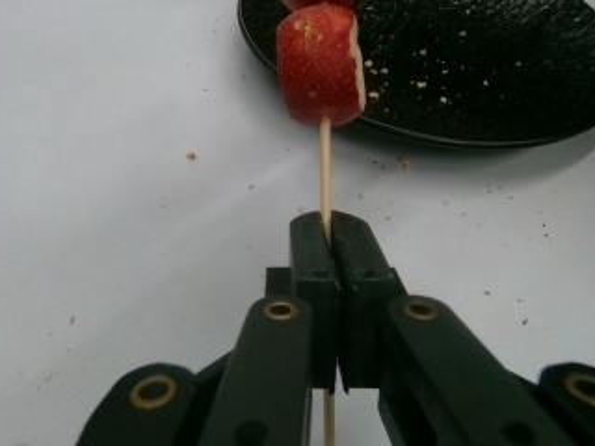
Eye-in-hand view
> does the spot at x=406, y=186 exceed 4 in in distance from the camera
Yes.
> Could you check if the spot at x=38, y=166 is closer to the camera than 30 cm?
Yes.
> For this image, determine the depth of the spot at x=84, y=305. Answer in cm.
It's 13.7 cm away.
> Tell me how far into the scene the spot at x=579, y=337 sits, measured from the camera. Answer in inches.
5.7 in.
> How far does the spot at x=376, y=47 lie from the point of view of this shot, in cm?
Looks like 22.6 cm.
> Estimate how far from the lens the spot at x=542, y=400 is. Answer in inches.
It's roughly 2.3 in from the lens.
